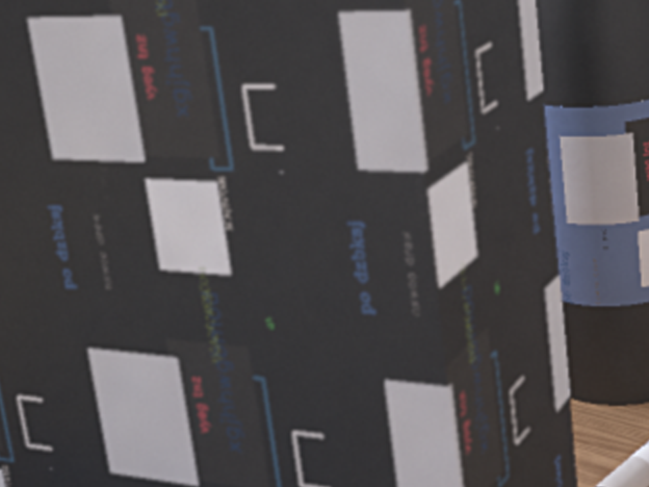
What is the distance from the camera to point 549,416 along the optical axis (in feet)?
0.955

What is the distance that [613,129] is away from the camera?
504 mm

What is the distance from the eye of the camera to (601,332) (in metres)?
0.531

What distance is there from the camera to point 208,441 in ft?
0.922

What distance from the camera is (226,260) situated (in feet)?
0.866

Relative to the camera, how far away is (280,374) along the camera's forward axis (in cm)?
26.7

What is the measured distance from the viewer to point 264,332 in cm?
26.5

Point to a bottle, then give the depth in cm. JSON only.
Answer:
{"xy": [611, 108], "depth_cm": 50.2}

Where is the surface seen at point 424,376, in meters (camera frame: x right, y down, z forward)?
(0.017, 0.023, 0.251)

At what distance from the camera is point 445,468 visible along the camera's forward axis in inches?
10.06
